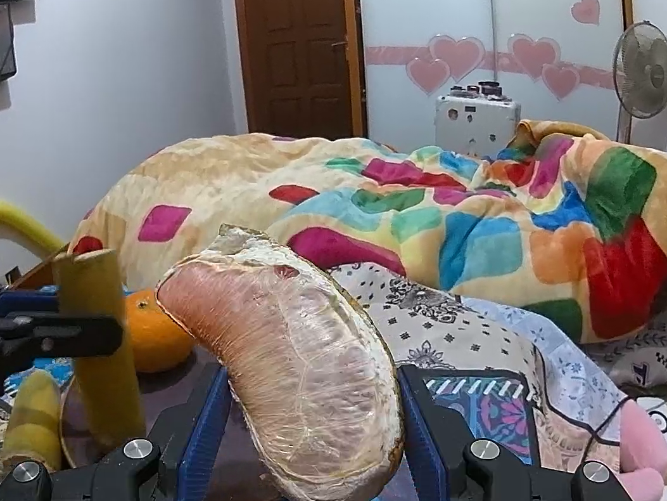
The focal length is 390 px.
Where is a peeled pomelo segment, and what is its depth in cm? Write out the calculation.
Position in the image: (310, 366)
Endpoints: (240, 401), (368, 317)
Size in pixels = sqrt((368 - 240)^2 + (401 - 317)^2) = 153 px
Physical size: about 4.7 cm
Distance = focal length * physical size / size in pixels = 390 * 4.7 / 153 = 12.0 cm
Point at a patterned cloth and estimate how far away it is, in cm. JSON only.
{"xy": [588, 232], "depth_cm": 45.3}
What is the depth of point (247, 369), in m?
0.12
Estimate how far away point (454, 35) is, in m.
1.59
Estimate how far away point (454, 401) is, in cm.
21.6
